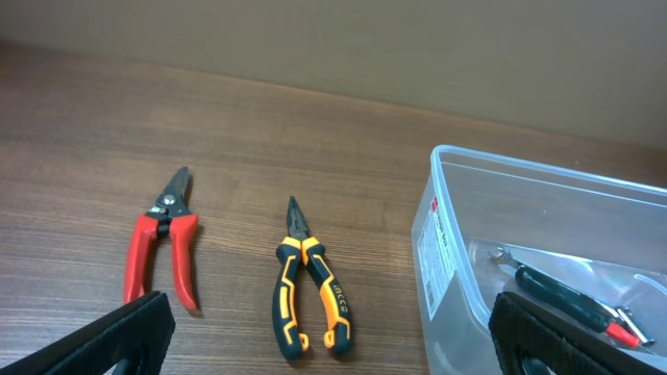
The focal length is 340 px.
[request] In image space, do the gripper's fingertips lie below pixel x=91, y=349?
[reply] No
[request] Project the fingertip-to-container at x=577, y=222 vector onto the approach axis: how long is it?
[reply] About 0.219 meters
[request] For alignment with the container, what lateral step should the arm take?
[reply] Right: 0.246 meters
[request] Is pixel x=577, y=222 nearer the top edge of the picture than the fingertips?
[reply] Yes
